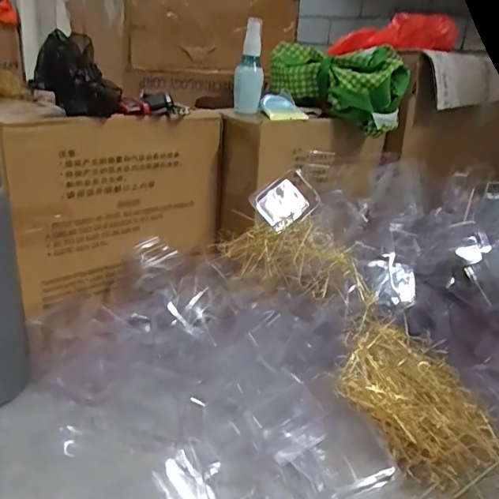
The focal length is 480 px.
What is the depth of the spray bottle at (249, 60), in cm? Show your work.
Edge pixels: (249, 17), (248, 114)
Real size ≈ 13.2 cm
Size in pixels = √((249 − 248)² + (114 − 17)²) = 97 px
Distance from the camera = focal length × real size / size in pixels = 480 × 13.2 / 97 = 65.3 cm
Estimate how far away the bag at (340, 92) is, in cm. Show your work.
Edge pixels: (269, 82), (407, 88)
Real size ≈ 20.5 cm
Size in pixels = √((407 − 269)² + (88 − 82)²) = 138 px
Distance from the camera = focal length × real size / size in pixels = 480 × 20.5 / 138 = 71.3 cm
